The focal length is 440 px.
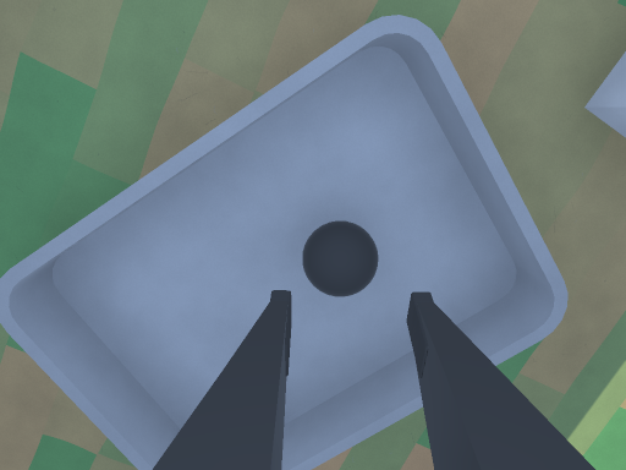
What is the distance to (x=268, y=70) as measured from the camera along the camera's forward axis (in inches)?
8.94

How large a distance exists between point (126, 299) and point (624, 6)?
309 mm

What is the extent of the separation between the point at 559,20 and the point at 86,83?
0.801ft

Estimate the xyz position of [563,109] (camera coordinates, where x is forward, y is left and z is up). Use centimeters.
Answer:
(23.9, -13.5, 6.8)

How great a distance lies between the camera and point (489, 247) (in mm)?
255

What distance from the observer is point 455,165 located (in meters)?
0.24

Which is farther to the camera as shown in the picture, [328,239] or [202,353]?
[202,353]

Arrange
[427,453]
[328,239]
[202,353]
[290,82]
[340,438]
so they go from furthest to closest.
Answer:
[427,453] > [202,353] > [340,438] > [328,239] > [290,82]

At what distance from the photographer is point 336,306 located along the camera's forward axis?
26.1 cm

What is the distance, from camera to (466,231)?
0.25 metres

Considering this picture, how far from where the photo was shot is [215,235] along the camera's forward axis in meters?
0.25

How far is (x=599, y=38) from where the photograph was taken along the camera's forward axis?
0.23 metres

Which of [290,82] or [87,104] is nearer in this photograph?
[290,82]

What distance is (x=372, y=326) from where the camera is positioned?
0.871ft

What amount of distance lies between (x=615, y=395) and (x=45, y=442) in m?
0.37

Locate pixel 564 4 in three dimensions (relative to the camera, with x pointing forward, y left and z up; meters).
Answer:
(0.224, -0.128, 0.117)

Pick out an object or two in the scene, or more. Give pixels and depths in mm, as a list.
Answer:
- ball (340, 258): 212 mm
- tray (247, 234): 247 mm

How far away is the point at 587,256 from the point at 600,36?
12.1 centimetres
